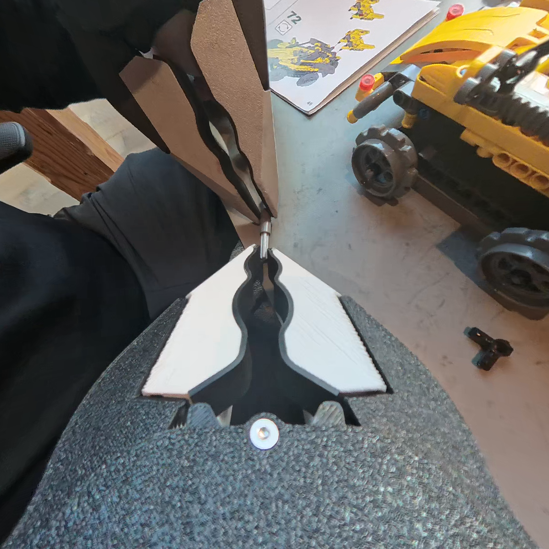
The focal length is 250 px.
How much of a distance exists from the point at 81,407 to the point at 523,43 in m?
0.200

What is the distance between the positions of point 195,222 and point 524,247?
0.312 m

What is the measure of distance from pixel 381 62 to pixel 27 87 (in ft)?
1.035

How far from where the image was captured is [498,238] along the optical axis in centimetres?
10.9

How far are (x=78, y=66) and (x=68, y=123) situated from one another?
2.419 ft

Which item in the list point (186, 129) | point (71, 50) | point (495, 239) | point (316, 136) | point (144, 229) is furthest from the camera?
point (144, 229)

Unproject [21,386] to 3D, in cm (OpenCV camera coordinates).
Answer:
(-16.7, 7.4, 15.7)

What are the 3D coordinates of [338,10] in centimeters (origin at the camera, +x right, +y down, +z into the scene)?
(5.2, -21.8, 20.8)

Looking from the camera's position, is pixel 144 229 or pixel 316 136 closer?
pixel 316 136

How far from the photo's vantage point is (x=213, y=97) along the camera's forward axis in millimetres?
122

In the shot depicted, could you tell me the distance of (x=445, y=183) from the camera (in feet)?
0.427

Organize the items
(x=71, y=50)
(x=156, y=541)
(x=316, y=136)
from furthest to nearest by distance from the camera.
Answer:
(x=71, y=50)
(x=316, y=136)
(x=156, y=541)

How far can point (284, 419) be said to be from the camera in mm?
134

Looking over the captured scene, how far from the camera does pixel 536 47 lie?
88 millimetres

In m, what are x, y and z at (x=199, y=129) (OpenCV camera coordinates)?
(-0.040, -0.076, 0.130)

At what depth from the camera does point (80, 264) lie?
0.728 ft

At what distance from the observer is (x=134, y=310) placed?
25.1 centimetres

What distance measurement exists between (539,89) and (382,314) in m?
0.104

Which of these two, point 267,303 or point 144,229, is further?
point 144,229

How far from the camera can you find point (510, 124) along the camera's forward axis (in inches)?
3.94

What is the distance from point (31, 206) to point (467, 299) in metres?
1.780

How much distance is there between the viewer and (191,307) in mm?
89

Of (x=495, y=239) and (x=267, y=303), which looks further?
(x=267, y=303)
